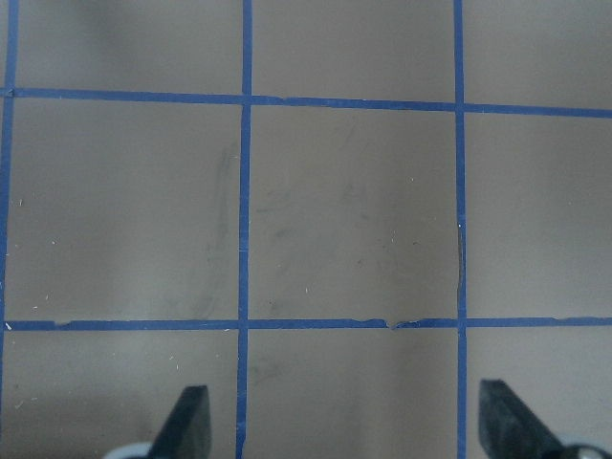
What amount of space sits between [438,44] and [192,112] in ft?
0.92

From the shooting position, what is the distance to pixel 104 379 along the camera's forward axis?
450 millimetres

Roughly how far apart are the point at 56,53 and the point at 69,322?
0.909ft

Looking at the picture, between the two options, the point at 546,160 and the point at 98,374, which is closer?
the point at 98,374

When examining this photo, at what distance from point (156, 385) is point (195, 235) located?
15.9cm

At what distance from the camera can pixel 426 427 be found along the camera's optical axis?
479 mm

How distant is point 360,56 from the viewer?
0.48 m

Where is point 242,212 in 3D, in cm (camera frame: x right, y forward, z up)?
(-6.8, 46.8, 1.9)

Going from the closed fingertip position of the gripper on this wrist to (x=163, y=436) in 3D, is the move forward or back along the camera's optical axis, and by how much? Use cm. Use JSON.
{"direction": "back", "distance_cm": 4.7}

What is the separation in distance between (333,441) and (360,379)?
71 millimetres

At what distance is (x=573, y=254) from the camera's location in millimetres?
500

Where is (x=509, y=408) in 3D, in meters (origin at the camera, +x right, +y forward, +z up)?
(0.057, 0.124, -0.050)

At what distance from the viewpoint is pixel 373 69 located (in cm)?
48.5

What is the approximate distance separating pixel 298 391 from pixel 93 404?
20.9 cm

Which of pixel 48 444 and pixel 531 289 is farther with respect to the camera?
pixel 531 289

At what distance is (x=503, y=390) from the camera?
13.5 cm

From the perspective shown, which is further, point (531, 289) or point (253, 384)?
point (531, 289)

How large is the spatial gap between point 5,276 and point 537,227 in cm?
56.7

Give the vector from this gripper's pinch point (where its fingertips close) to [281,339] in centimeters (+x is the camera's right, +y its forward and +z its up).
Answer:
(-3.9, 30.8, -5.7)

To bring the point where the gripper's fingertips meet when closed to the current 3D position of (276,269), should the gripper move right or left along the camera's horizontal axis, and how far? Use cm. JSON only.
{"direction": "left", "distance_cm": 4.4}

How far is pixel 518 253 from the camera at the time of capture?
49.4 cm

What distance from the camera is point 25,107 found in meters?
0.45

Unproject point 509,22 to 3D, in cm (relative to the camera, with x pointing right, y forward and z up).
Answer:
(22.9, 50.0, 23.6)

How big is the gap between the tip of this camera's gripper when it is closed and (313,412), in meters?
0.34

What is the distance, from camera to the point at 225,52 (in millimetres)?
471
